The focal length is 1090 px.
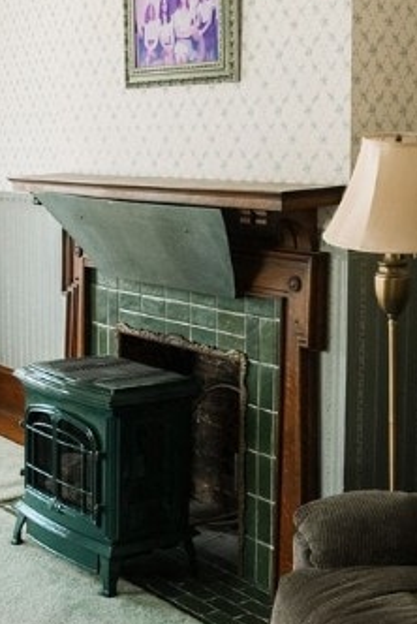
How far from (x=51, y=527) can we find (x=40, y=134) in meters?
2.33

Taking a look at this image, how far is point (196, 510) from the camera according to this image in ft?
13.5

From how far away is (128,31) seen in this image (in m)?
3.92

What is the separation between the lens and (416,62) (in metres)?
3.21

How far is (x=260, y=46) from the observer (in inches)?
133

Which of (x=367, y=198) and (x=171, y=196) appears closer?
(x=367, y=198)

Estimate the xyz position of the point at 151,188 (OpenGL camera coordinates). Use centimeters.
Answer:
(-18, 39, -341)

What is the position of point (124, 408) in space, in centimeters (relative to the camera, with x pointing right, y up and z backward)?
(-26, -30, -338)

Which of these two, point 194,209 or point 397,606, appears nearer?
point 397,606

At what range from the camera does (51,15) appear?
5.18m

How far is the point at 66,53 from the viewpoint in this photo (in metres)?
4.28

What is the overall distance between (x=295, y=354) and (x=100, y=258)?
102 cm

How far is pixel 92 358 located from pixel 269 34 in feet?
4.33

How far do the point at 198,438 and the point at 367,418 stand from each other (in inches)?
37.6

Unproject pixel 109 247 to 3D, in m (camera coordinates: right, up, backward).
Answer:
(-0.35, 0.23, -3.88)

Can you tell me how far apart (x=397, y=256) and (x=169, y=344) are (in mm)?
1235

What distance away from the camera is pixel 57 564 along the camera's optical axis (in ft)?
12.2

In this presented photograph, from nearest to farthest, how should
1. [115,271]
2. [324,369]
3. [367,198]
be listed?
[367,198] → [324,369] → [115,271]

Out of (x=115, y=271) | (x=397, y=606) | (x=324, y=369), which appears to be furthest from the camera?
(x=115, y=271)

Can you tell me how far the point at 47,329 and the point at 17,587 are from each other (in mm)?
1989

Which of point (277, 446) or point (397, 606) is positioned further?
point (277, 446)

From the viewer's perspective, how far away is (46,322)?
534cm

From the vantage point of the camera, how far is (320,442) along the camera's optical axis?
3.33 metres
